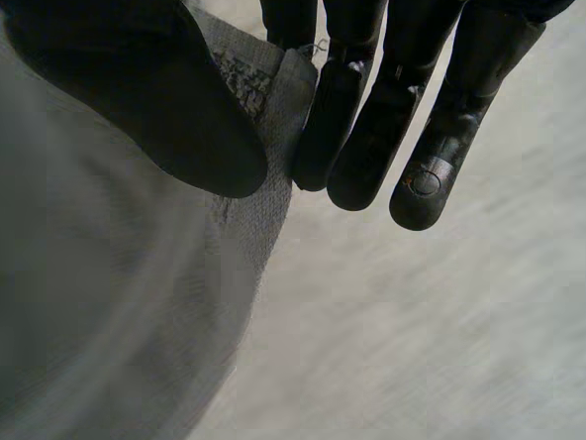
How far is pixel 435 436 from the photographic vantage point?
56.3 centimetres

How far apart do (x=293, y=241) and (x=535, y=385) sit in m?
0.440

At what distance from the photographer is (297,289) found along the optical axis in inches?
22.12

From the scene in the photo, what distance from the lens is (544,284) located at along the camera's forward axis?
62.9 cm

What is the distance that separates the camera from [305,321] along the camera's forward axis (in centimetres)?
55.5

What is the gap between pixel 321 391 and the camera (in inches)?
21.36

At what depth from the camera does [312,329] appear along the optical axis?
0.555 m

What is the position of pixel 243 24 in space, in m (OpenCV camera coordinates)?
(-0.082, -0.320, 0.637)

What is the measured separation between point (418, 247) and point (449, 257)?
56 millimetres

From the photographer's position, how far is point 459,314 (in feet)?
1.978

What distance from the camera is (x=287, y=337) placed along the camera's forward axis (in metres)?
0.547

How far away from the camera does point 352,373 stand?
0.556 m

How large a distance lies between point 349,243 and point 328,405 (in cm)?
23.2

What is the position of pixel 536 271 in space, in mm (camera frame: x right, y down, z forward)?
(399, 84, 632)

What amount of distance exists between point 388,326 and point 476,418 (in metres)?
0.193

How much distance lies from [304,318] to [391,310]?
0.442 ft

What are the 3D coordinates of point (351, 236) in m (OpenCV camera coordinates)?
(0.090, 0.025, 0.593)

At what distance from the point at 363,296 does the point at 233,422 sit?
249 mm
